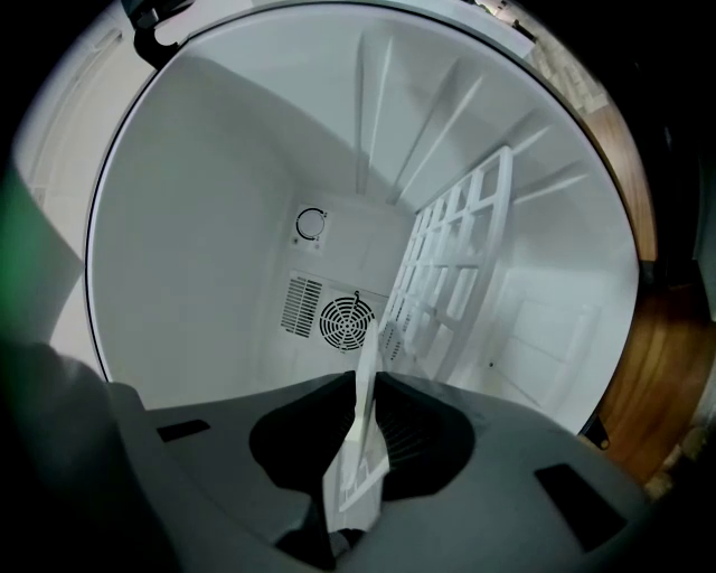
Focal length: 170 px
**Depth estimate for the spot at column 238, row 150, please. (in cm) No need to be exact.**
About 11 centimeters.

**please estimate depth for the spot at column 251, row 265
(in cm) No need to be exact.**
About 20 centimeters.

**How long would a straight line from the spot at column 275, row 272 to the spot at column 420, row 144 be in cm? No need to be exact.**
About 25 centimeters.

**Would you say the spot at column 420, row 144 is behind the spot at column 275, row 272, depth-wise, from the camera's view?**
No.

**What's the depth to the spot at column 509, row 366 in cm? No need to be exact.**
About 23 centimeters.

